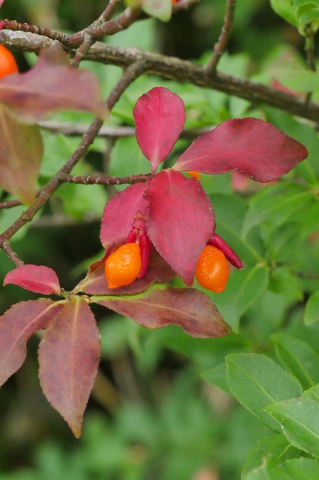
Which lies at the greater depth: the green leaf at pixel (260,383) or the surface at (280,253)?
I think the surface at (280,253).
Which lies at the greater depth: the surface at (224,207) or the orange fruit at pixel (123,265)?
I think the surface at (224,207).
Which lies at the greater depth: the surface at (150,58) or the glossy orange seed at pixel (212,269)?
I think the surface at (150,58).
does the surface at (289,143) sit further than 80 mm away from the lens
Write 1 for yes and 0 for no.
1
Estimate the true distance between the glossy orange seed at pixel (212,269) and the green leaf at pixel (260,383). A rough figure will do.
It's about 25 mm.
